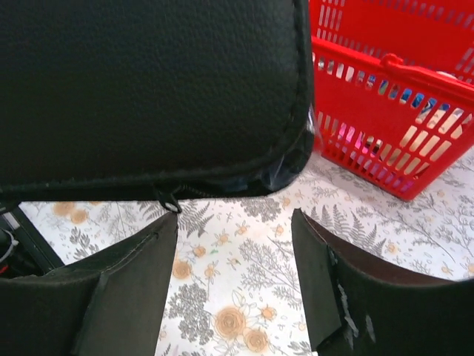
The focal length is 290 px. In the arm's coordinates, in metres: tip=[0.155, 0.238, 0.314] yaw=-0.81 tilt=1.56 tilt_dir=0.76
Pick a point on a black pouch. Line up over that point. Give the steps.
Black pouch: at (165, 101)
Going straight down, the gripper lands at: (234, 218)
Error right in the image ≈ -0.018 m
Error up in the image ≈ -0.006 m, ignoring height (the point only appears above the landing spot because of the viewpoint)
Image right, in the arm's axes = (cos(yaw), sin(yaw)) = (cos(-0.81), sin(-0.81)) = (0.689, -0.724)
Image up, in the arm's axes = (-sin(yaw), cos(yaw)) = (0.724, 0.689)
Move = error right * image right + error up * image up = -0.018 * (0.689, -0.724) + (-0.006) * (0.724, 0.689) = (-0.017, 0.009) m
New position = tip + move = (0.155, 0.238) + (-0.017, 0.009) = (0.138, 0.247) m
Length of the move = sqrt((-0.017)^2 + 0.009^2) = 0.019 m
Lined up already (within 0.02 m)? 0.019 < 0.02, so yes
